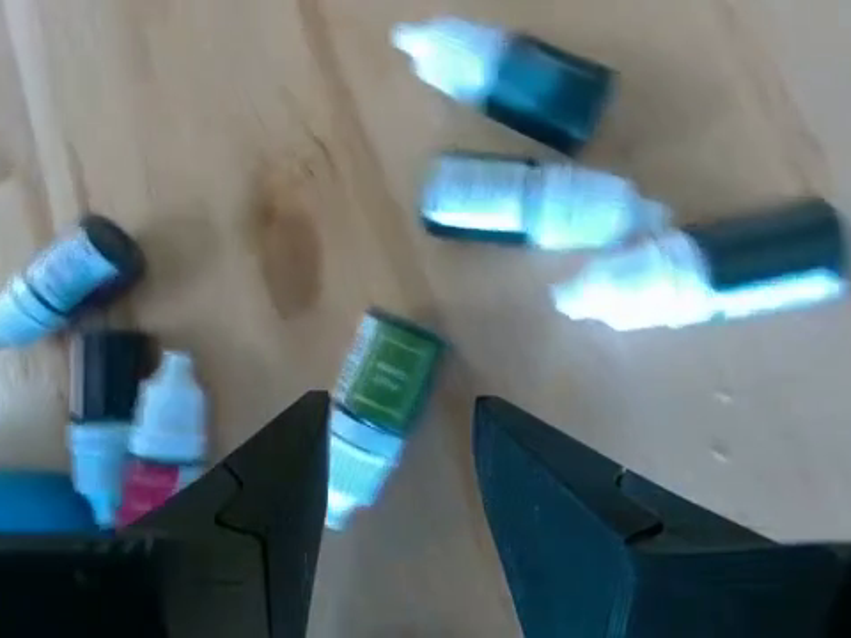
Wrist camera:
gripper advance needed to reach the white-capped bottle at (733, 268) (millimeters) = 5
gripper aim correction toward the dark food coloring bottle at (91, 266) (millimeters; positive means left and up) = +78, +20
the white cap at (456, 46) up/down from approach axis (gripper frame) (millimeters; use signs: + is up) = +69
L/R of the white cap at (456, 46) w.r.t. gripper = right
fingers to the white cap at (456, 46) forward along the gripper's axis (millimeters) = 39
